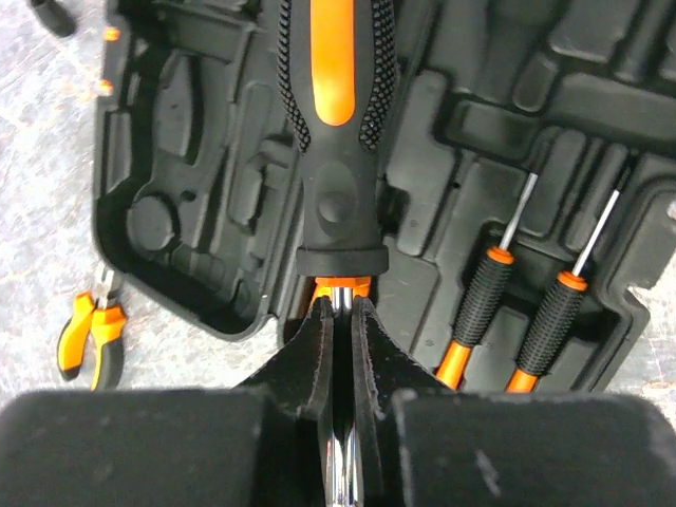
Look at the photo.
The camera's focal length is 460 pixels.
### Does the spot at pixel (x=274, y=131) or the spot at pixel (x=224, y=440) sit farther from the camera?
The spot at pixel (x=274, y=131).

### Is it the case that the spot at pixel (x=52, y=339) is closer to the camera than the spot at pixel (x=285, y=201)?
No.

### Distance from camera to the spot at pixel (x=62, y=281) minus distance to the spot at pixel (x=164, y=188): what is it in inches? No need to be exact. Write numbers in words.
Three inches.

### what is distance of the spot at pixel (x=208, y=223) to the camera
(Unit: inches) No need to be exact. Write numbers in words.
Eleven inches.

